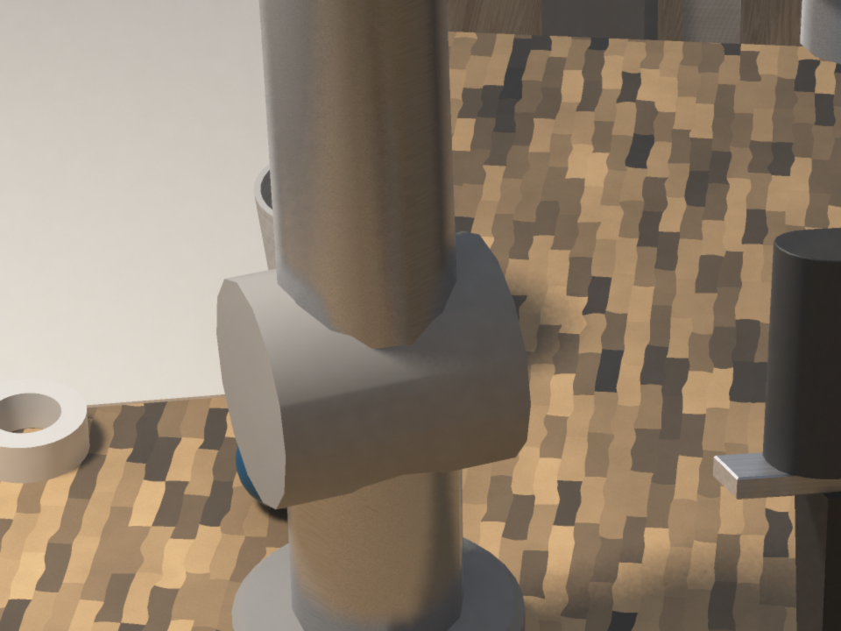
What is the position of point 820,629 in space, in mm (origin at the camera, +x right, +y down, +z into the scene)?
(103, 81, 923)

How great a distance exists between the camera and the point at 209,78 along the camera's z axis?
188.5cm

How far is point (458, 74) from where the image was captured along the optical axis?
188.7 cm

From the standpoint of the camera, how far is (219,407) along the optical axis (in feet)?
5.340

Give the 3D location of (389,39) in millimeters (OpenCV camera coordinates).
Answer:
(-11, -99, 1281)

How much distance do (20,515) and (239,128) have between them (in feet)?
1.131

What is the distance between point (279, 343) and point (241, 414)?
0.069 m

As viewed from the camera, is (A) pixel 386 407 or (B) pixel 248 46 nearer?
(A) pixel 386 407

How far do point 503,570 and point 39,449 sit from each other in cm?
23.4

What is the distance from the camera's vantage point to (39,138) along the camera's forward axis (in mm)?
1835

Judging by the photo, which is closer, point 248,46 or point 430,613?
point 430,613

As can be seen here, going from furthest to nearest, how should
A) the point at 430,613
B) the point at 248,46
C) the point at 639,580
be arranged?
the point at 248,46 → the point at 639,580 → the point at 430,613

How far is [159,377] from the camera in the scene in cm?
164.7

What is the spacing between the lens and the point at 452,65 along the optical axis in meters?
1.896

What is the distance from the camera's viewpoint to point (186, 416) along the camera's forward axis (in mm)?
1622

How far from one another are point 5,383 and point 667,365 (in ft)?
0.997

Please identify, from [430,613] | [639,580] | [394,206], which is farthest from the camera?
[639,580]

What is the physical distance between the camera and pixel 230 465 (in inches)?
62.56

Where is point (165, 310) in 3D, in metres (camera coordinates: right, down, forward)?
(-0.121, -0.002, 1.695)

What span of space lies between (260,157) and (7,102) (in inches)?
5.81

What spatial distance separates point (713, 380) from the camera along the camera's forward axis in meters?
1.639

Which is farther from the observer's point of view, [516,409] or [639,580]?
[639,580]

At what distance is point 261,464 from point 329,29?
0.191 metres
